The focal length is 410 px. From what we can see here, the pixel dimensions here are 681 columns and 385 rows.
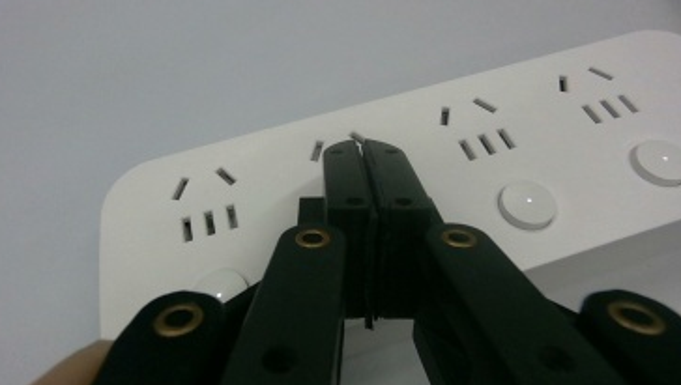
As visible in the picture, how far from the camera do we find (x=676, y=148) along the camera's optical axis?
0.119m

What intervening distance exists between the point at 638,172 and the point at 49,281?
7.55 inches

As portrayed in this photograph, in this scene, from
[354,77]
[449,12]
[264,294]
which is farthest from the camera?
[449,12]

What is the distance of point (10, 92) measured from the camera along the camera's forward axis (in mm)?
192

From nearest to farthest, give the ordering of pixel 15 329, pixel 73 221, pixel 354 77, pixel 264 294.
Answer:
pixel 264 294
pixel 15 329
pixel 73 221
pixel 354 77

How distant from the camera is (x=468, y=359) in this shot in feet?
0.206

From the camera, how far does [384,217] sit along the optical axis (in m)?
0.082

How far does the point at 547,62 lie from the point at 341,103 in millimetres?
80

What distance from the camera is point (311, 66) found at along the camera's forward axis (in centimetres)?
19.1

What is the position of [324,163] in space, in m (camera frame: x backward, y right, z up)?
(-0.100, -0.004, 0.007)

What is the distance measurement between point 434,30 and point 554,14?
61 mm

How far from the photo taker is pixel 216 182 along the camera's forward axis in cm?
12.0

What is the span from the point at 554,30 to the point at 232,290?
0.191 m

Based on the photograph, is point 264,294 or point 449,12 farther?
point 449,12

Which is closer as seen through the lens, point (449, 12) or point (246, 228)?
point (246, 228)

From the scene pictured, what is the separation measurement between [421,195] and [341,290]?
3.1 centimetres

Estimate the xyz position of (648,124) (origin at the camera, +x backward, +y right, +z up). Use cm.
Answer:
(-12.6, 9.5, 2.1)

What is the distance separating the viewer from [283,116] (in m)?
0.175

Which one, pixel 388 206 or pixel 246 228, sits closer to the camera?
pixel 388 206

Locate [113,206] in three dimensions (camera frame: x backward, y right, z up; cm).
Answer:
(-11.7, -6.7, -0.4)

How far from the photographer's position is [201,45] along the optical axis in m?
0.204

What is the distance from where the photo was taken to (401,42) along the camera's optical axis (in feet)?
0.647

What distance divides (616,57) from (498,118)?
5.2 centimetres
